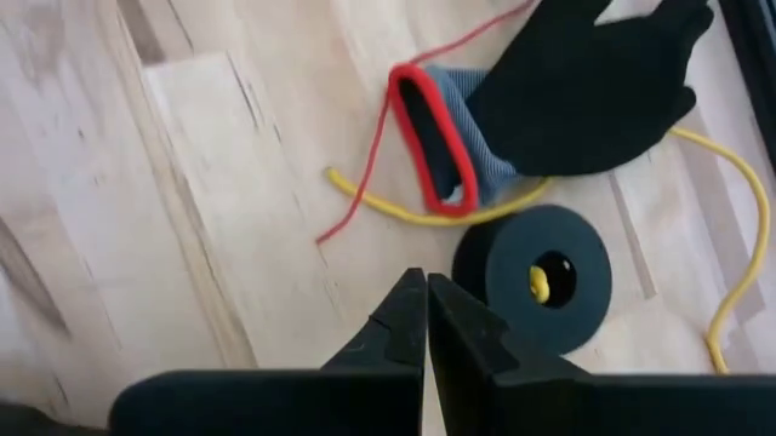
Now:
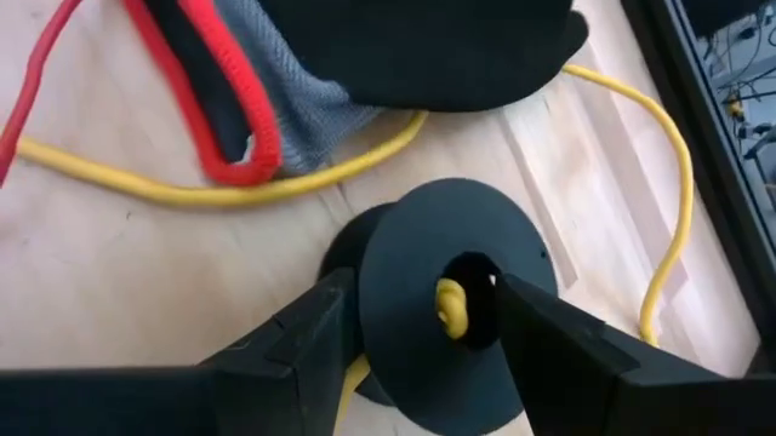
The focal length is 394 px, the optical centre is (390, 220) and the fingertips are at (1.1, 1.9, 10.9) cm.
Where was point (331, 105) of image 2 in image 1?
[504, 174]
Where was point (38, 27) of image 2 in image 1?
[357, 125]
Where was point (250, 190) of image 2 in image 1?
[453, 219]
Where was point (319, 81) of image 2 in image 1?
[500, 161]
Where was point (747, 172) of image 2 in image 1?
out of view
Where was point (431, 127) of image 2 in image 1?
[559, 183]
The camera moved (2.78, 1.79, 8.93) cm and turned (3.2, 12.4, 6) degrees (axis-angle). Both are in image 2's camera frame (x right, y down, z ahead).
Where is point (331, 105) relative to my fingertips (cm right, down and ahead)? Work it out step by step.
Match in image 1: (504, 174)
Lens distortion: small
Corrected for the turn = (504, 174) rotated by (-3.2, -12.4, -6) degrees = (411, 191)
Disparity in y = 191 - 105 = 86 px
Pixels from centre = 191 - 220 = -29 px
Depth = (focal length × move down - pixels from centre × move ahead) / disparity = (394 × 1.79 - (-29) × 8.93) / 86 = (705.26 - (-258.97)) / 86 = 964.23 / 86 = 11.2 cm
Right of the camera = (x - centre x) × depth / focal length = (331 - 390) × 11.2 / 394 = -1.7 cm
Down from the camera = (y - centre y) × depth / focal length = (105 - 220) × 11.2 / 394 = -3.3 cm
Offset = (right, down, depth) - fingertips = (-1.7, -3.3, 11.2) - (1.1, 1.9, 10.9) = (-2.8, -5.2, 0.3) cm
Is that point where the fingertips would close? no
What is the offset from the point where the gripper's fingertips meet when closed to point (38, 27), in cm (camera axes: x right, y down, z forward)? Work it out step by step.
Match in image 1: (357, 125)
Lens distortion: small
Corrected for the turn = (357, 125) rotated by (-3.2, -12.4, -6) degrees = (260, 153)
Disparity in x = 260 - 38 = 222 px
Pixels from centre = 260 - 390 = -130 px
Depth = (focal length × move right - pixels from centre × move ahead) / disparity = (394 × 2.78 - (-130) × 8.93) / 222 = (1095.32 - (-1160.9)) / 222 = 2256.22 / 222 = 10.2 cm
Right of the camera = (x - centre x) × depth / focal length = (38 - 390) × 10.2 / 394 = -9.1 cm
Down from the camera = (y - centre y) × depth / focal length = (27 - 220) × 10.2 / 394 = -5.0 cm
Offset = (right, down, depth) - fingertips = (-9.1, -5.0, 10.2) - (1.1, 1.9, 10.9) = (-10.2, -6.9, -0.7) cm
Is that point where the fingertips would close? no
